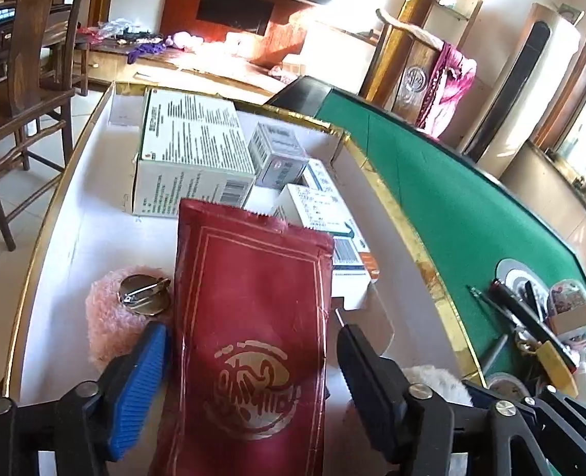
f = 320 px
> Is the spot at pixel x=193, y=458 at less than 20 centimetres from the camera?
Yes.
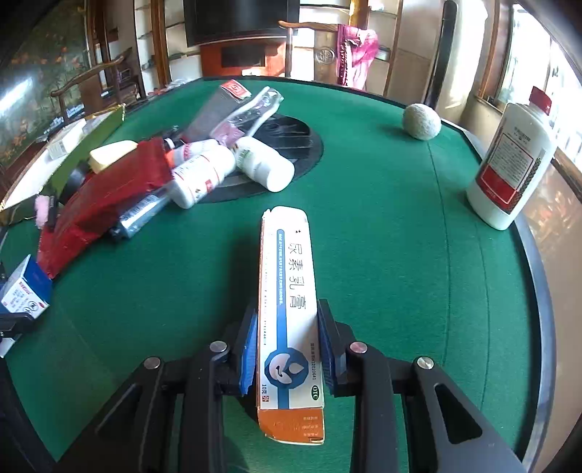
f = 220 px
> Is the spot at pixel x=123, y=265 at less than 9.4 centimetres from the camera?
No.
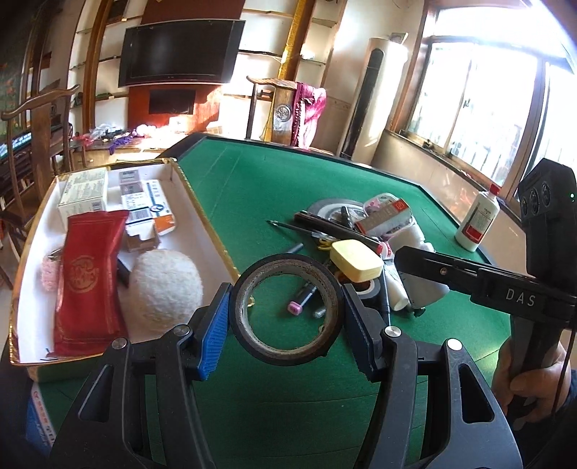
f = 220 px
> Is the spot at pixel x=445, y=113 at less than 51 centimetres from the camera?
No.
